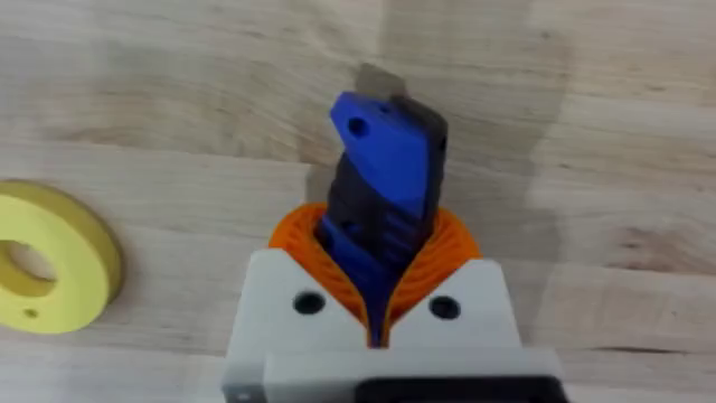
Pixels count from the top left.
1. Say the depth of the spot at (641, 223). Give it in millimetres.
223 millimetres
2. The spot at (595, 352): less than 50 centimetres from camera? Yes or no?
Yes
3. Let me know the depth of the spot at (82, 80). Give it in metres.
0.193 metres
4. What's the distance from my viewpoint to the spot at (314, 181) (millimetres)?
214 millimetres
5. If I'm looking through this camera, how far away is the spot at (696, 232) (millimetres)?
225 millimetres
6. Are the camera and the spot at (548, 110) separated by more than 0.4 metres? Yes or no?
No
